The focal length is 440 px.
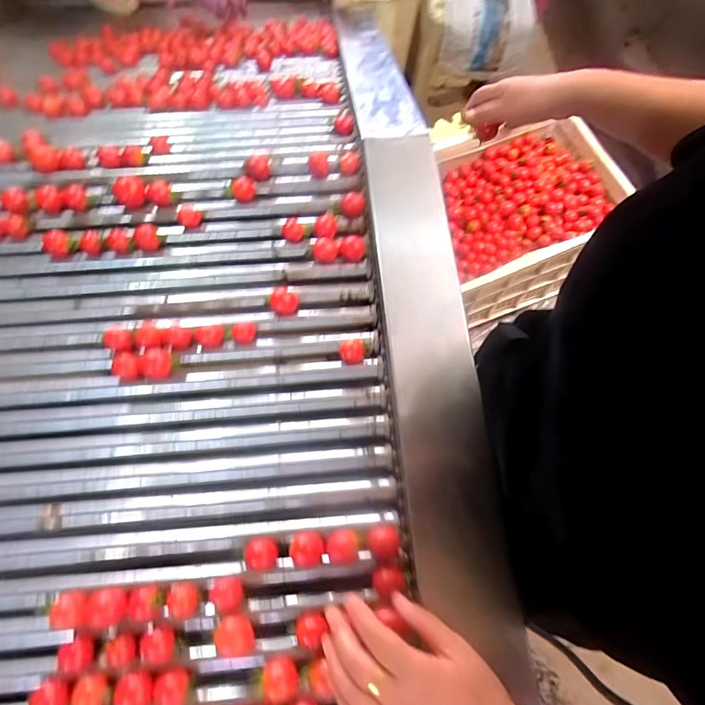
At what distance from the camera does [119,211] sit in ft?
1.75

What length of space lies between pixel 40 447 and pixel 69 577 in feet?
0.42

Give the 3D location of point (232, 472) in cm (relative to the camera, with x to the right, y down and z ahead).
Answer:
(-11.9, 12.0, 43.6)

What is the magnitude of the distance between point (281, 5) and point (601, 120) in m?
1.11

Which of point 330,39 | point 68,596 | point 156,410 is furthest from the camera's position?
point 330,39

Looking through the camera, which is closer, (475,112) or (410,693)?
(410,693)

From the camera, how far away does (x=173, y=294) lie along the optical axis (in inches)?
19.58

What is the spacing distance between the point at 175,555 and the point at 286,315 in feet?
0.85

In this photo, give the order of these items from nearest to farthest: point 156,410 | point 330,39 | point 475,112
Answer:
point 156,410, point 475,112, point 330,39

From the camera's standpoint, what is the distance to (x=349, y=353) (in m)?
0.46

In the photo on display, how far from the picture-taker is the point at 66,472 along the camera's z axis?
433 millimetres

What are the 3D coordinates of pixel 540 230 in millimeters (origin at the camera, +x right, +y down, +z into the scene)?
(400, -260, 933)

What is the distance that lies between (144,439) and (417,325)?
304 millimetres

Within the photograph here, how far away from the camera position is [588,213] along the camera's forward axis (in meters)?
0.92

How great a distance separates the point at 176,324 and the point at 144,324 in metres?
0.03

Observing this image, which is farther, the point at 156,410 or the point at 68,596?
the point at 156,410

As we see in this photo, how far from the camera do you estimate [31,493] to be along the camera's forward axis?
0.42m

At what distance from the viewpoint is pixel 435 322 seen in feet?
1.53

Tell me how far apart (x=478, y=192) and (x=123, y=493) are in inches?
35.64

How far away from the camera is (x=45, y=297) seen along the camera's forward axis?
497 millimetres

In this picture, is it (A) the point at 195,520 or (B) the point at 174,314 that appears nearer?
(A) the point at 195,520

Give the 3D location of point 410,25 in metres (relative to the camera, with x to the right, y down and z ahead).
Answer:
(0.239, -1.338, 1.787)

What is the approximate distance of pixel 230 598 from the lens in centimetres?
37.8
